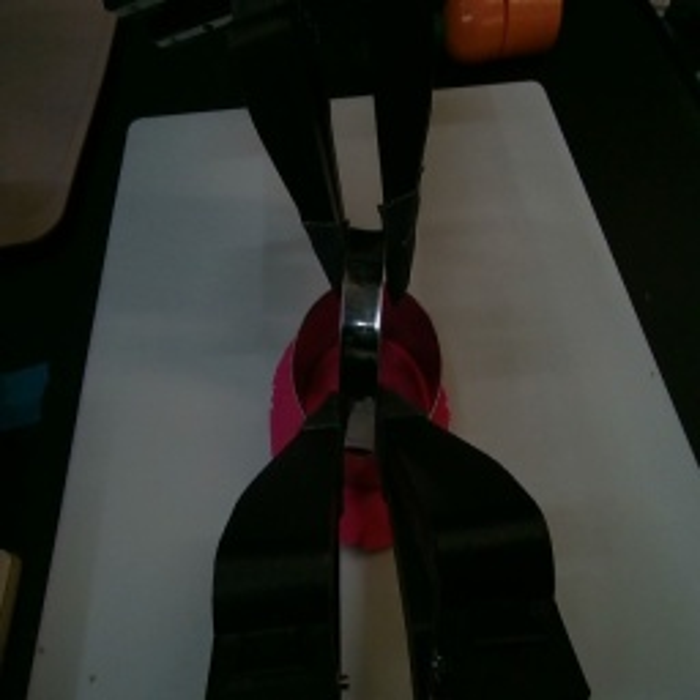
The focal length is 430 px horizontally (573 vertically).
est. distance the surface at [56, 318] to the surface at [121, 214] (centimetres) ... 5
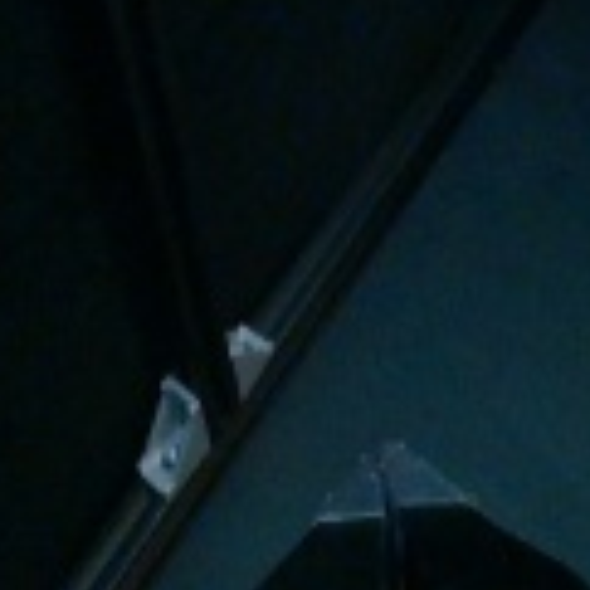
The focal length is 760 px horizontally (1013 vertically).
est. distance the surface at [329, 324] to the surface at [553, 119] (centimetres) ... 19
